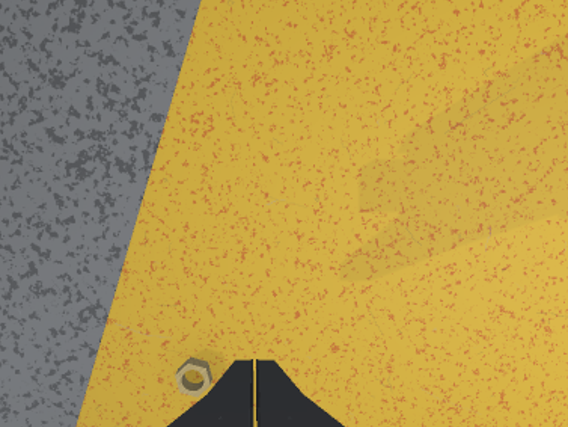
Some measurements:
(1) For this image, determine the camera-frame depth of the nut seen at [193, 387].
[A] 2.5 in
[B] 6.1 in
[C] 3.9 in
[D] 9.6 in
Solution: B
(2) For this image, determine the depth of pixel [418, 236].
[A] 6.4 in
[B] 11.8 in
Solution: A
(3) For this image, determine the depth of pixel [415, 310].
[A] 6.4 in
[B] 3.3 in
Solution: A
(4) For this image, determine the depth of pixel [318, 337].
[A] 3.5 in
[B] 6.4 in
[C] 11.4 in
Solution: B
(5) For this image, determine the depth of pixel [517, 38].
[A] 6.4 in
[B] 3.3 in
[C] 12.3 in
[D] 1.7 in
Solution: A
